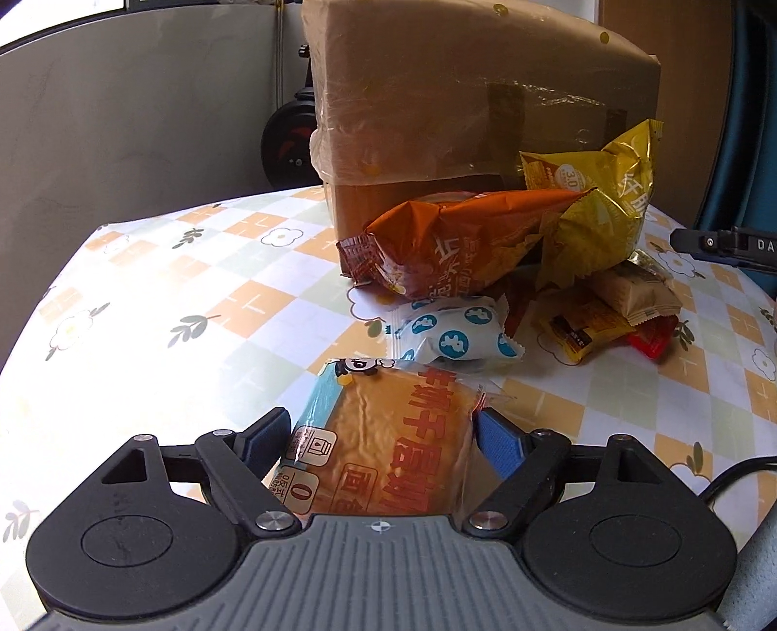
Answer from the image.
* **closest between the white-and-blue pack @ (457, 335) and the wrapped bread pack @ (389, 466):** wrapped bread pack
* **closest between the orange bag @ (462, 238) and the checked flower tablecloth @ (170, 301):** orange bag
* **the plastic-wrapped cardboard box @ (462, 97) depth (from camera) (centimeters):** 19.9
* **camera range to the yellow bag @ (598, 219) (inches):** 7.6
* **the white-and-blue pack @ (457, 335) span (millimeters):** 74
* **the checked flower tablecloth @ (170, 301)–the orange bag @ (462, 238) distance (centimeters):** 24.6
